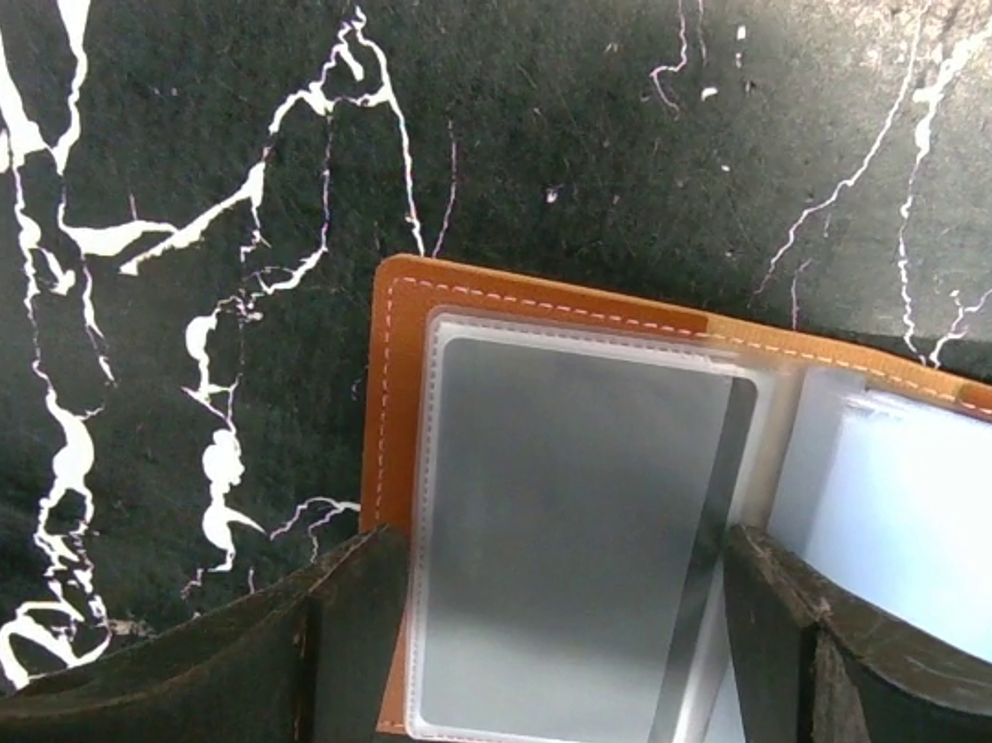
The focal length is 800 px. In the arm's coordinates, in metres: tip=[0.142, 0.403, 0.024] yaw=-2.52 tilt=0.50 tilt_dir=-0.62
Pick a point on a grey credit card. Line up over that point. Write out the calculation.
Grey credit card: pixel (565, 517)
Going straight down, the gripper lands at: (560, 541)
Offset right in the picture ≈ 0.001 m
Offset up in the picture ≈ 0.005 m
Picture right, in the arm's axes = (cos(yaw), sin(yaw)) = (cos(-2.52), sin(-2.52)) = (-0.813, -0.582)
Picture up, in the arm's axes = (-sin(yaw), cos(yaw)) = (0.582, -0.813)
Move = offset right × picture right + offset up × picture up = 0.001 × (-0.813, -0.582) + 0.005 × (0.582, -0.813) = (0.002, -0.005) m
New position = tip + move = (0.142, 0.403) + (0.002, -0.005) = (0.144, 0.398) m
Length of the move = √(0.002² + (-0.005)²) = 0.005 m
Lined up before the move (within 0.02 m)? 0.005 < 0.02, so yes
